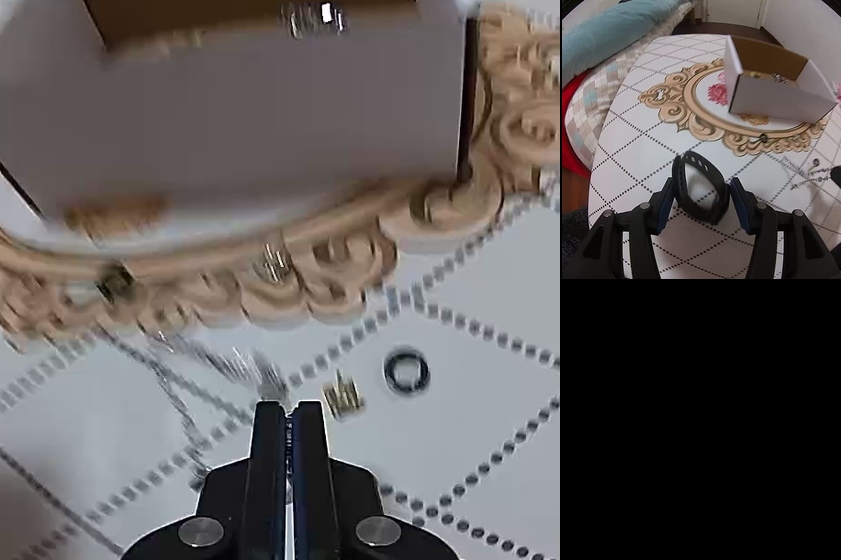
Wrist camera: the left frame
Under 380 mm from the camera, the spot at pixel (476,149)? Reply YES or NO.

YES

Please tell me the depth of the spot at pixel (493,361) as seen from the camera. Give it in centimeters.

Approximately 16.0 cm.

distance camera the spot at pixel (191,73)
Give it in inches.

I'd estimate 6.3 in.

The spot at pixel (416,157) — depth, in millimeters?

That's 189 mm.

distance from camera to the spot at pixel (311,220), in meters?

The spot at pixel (311,220) sits about 0.198 m away.

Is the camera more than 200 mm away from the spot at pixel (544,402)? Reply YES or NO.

NO

